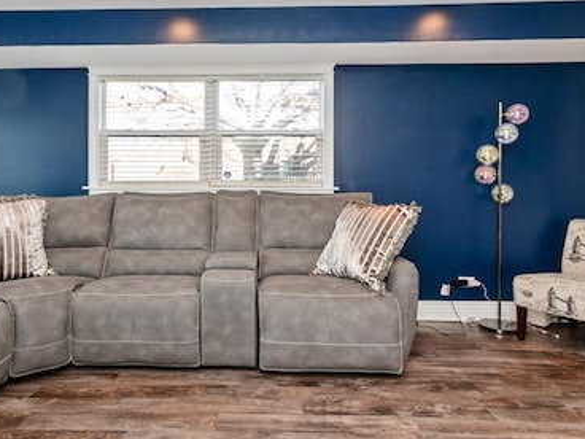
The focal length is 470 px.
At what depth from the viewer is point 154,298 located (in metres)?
2.82

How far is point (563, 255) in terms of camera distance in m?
3.97

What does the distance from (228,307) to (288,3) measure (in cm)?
212

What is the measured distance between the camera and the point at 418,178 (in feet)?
13.7

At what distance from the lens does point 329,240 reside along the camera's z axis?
336cm

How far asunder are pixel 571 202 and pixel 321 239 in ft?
7.39

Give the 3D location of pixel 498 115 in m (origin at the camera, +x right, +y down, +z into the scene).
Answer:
(1.68, -0.88, 4.14)

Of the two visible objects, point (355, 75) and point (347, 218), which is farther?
point (355, 75)

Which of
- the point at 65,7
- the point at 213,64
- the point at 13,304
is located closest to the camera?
the point at 13,304

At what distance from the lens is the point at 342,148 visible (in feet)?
13.4

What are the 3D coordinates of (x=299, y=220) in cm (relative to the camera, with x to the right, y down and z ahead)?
(3, 0, 353)

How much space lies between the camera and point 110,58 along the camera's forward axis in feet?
11.6

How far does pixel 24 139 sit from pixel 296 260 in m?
2.61

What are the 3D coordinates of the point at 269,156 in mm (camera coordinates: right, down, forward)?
(-216, -550, 4071)

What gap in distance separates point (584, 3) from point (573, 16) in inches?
4.7

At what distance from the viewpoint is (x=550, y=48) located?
12.1 ft

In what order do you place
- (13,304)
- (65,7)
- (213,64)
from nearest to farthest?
(13,304) < (65,7) < (213,64)

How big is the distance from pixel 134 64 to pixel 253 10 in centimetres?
115

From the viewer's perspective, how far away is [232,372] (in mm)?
2869

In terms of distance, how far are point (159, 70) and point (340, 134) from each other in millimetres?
1644

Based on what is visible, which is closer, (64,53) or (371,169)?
(64,53)

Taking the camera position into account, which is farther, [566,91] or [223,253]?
[566,91]

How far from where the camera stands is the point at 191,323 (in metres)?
2.84
